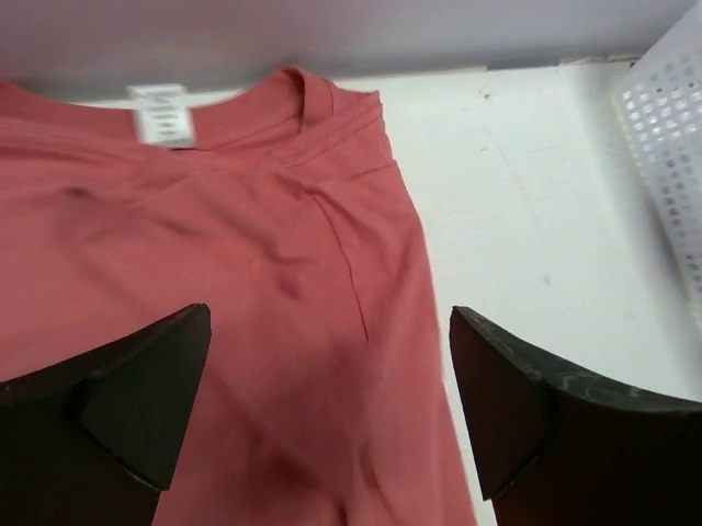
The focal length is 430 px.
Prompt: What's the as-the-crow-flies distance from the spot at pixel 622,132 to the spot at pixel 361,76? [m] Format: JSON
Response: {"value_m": 0.271}

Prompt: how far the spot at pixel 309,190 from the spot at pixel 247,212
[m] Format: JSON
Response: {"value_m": 0.041}

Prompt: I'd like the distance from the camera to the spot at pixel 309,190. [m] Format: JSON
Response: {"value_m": 0.264}

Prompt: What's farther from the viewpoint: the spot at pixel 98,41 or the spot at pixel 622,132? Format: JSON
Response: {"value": "spot at pixel 622,132"}

